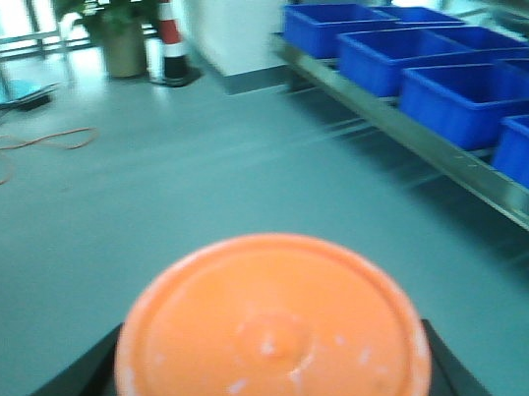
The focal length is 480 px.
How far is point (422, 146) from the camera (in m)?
1.69
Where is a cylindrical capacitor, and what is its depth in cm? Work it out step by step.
Location: (271, 345)
Opposite edges: (116, 352), (429, 352)
Apparent size = 429 - 116 = 313 px
Actual size ≈ 6.3 cm
Distance = focal length · actual size / apparent size = 480 · 6.3 / 313 = 9.7 cm
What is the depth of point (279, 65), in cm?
266.0
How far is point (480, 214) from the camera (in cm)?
186.6
